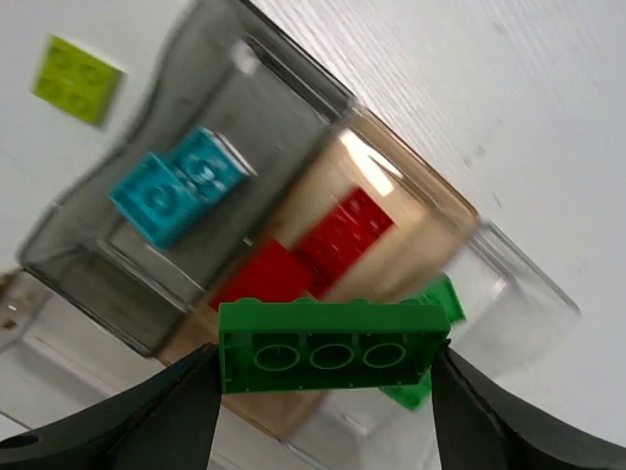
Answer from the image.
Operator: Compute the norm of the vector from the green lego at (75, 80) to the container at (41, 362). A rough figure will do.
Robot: 17 cm
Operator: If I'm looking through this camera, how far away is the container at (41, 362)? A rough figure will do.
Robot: 31 cm
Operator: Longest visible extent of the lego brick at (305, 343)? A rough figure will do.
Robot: 6 cm
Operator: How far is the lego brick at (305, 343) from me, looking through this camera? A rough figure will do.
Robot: 14 cm
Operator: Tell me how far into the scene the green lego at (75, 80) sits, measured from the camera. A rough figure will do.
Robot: 24 cm
